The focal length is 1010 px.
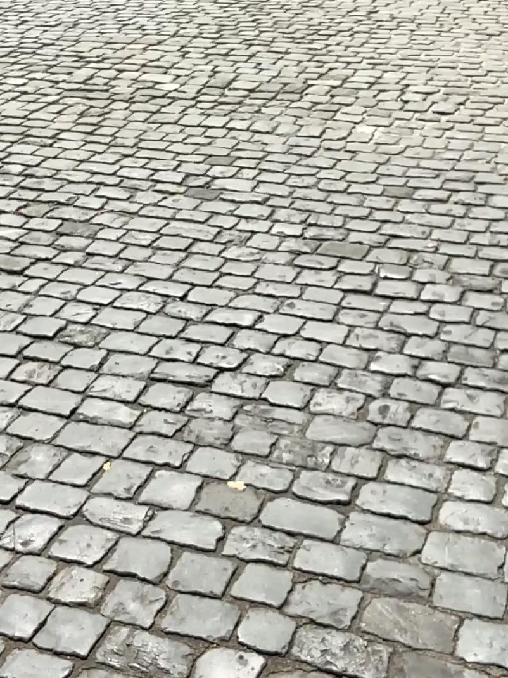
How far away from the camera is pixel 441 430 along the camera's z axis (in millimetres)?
2670

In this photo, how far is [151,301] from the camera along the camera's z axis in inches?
132

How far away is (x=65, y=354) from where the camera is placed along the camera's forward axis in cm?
306

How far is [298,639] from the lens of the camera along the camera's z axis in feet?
6.70

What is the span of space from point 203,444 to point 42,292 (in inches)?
42.7

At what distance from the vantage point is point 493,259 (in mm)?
3566

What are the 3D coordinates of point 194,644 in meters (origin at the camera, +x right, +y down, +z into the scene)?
(-0.12, 0.62, 2.03)

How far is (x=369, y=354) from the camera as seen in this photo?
302 cm

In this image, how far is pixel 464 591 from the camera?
2.15 m

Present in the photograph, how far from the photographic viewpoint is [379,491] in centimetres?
245

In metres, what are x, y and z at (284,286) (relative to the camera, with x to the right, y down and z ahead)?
(0.10, -0.17, 3.41)

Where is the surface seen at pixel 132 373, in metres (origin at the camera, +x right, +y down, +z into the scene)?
(-0.36, 0.10, 2.95)

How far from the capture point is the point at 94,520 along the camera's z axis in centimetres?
237
